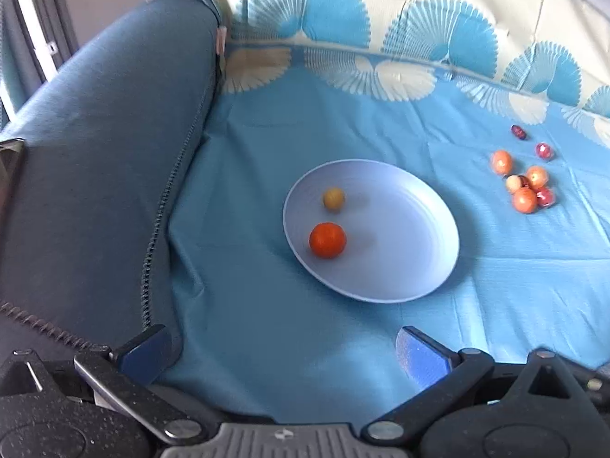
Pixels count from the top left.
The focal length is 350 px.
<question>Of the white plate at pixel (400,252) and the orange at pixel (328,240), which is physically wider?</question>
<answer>the white plate</answer>
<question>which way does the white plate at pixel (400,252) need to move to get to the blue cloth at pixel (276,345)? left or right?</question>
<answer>left</answer>
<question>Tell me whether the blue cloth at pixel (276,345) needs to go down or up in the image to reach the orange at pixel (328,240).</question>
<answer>up</answer>
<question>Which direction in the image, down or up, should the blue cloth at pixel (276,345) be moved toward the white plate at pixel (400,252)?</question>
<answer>up</answer>
